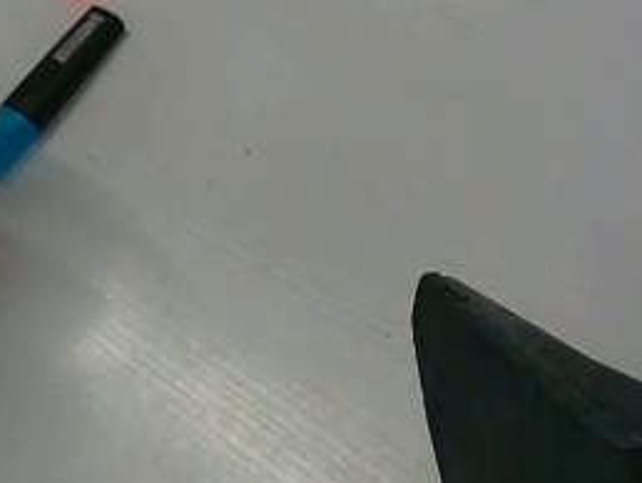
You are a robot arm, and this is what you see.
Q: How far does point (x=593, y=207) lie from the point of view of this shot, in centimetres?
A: 41.4 centimetres
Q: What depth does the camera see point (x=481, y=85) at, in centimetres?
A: 44.6 centimetres
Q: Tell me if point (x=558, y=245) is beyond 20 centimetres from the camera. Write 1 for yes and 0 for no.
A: 1
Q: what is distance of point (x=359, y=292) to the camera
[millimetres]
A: 414 millimetres
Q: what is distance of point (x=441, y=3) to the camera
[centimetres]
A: 46.7 centimetres
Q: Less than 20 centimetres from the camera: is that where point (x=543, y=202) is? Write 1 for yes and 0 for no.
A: 0
